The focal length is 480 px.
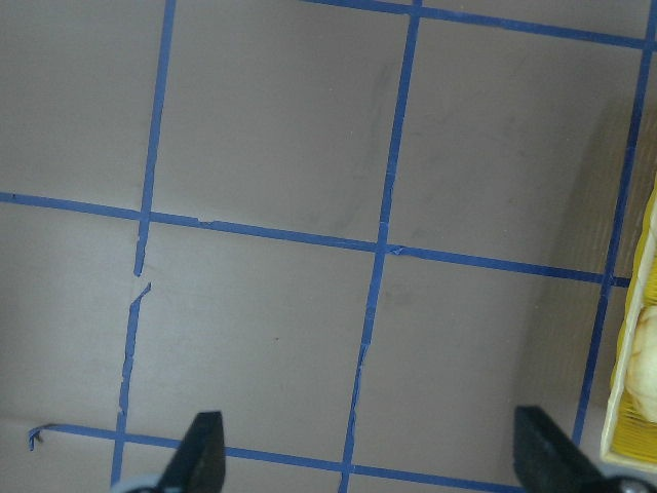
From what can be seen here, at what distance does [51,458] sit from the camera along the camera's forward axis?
0.51 m

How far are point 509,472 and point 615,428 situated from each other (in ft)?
0.40

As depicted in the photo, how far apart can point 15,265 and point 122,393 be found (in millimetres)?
172

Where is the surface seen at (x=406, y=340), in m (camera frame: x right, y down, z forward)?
(0.079, 0.095, 0.493)

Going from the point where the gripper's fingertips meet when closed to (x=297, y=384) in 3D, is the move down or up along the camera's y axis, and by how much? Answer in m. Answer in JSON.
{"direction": "down", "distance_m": 0.085}

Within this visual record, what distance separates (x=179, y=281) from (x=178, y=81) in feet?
0.66

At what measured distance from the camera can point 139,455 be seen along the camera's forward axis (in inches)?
19.87

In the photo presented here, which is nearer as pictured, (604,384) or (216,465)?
(216,465)

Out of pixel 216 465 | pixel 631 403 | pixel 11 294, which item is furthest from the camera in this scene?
pixel 11 294

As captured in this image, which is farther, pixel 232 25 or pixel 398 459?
pixel 398 459

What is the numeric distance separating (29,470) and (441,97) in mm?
584

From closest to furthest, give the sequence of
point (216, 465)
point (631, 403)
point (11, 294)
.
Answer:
point (216, 465)
point (631, 403)
point (11, 294)

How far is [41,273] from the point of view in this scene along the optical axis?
0.49 metres

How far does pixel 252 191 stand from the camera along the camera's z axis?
1.580 ft

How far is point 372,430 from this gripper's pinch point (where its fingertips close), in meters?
0.37

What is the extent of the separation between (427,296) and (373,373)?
0.322 ft

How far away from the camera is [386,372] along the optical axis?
1.627ft

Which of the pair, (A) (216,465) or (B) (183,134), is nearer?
(A) (216,465)

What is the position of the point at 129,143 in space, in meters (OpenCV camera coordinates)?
(-0.201, -0.105, 0.478)

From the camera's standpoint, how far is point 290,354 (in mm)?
495

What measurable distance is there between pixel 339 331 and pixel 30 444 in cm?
35.2

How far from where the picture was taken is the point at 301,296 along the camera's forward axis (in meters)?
0.49

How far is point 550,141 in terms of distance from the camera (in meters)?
0.48

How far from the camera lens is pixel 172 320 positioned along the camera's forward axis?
49.3cm

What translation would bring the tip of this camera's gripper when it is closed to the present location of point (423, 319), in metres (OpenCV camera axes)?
(0.084, 0.016, 0.331)

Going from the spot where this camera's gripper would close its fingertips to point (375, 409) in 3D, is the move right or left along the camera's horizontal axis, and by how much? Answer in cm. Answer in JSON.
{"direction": "right", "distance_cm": 3.5}

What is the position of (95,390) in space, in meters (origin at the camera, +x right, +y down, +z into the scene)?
(-0.246, 0.150, 0.499)
